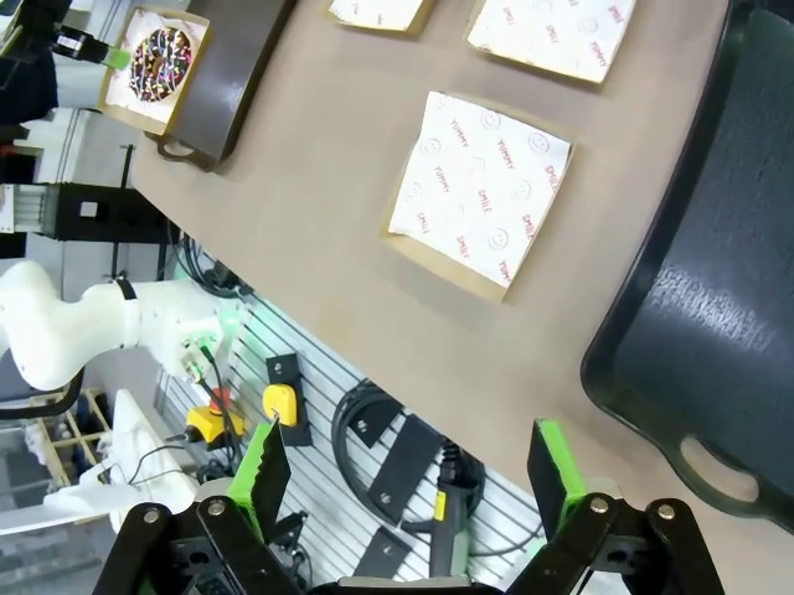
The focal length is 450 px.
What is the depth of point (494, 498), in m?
0.53
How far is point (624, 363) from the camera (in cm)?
31.2
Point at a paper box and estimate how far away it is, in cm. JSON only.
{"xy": [484, 174], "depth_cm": 36.9}
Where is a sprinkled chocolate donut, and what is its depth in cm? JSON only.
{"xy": [164, 55], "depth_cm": 41.3}
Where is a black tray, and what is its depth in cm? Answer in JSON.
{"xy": [690, 353], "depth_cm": 28.4}
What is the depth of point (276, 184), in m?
0.50
